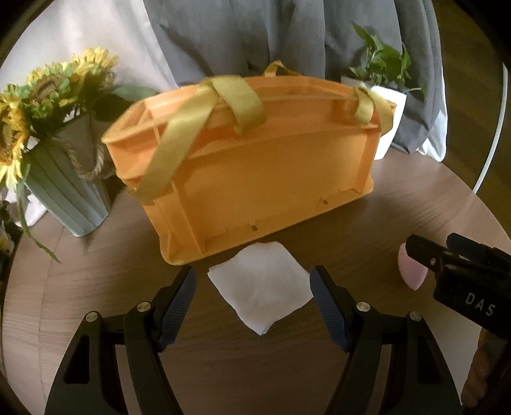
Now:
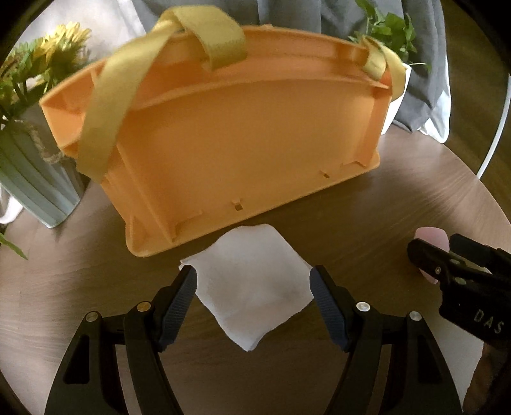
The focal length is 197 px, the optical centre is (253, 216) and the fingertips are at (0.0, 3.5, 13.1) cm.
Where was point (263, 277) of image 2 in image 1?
[272, 282]
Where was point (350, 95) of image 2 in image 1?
[345, 137]
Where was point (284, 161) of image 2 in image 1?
[291, 193]
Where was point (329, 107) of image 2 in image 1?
[327, 149]
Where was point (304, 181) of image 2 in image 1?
[307, 207]
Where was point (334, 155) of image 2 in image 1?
[332, 185]
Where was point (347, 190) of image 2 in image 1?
[343, 213]
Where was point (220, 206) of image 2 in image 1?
[240, 227]
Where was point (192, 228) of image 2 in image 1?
[218, 243]
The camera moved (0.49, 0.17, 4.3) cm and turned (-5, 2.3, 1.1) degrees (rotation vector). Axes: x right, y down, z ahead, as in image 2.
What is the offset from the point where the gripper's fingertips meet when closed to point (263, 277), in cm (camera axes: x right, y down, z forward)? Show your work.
Match in image 1: (272, 282)
Lens distortion: small
Without the rotation = (272, 282) rotated by (5, -2.3, -1.1) degrees = (265, 263)
Parallax in y = 263 - 277 = -14 px
Pixels from centre = 263 - 216 = 47 px
Depth = (focal length * move down - pixels from centre * move ahead) / parallax = (197 * 0.17 - 47 * 4.3) / (-14) = (33.49 - 202.1) / (-14) = -168.61 / (-14) = 12.0 cm
Right of the camera = (x - centre x) * depth / focal length = (263 - 253) * 12.0 / 197 = 0.6 cm
Down from the camera = (y - centre y) * depth / focal length = (277 - 216) * 12.0 / 197 = 3.7 cm
Offset = (right, down, depth) - fingertips = (0.6, 3.7, 12.0) - (0.0, 3.5, 13.1) = (0.6, 0.2, -1.1) cm
Would closing now pinch that exact spot? yes
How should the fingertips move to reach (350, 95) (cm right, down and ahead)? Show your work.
Match in image 1: (345, 137)
Lens distortion: too large to triangulate
Depth by eye: about 11.9 cm
Right of the camera: about 7.6 cm
Down from the camera: about -9.5 cm
Offset = (right, down, depth) - fingertips = (7.6, -9.5, 11.9) - (0.0, 3.5, 13.1) = (7.6, -13.0, -1.2) cm
Would closing now pinch that exact spot? no
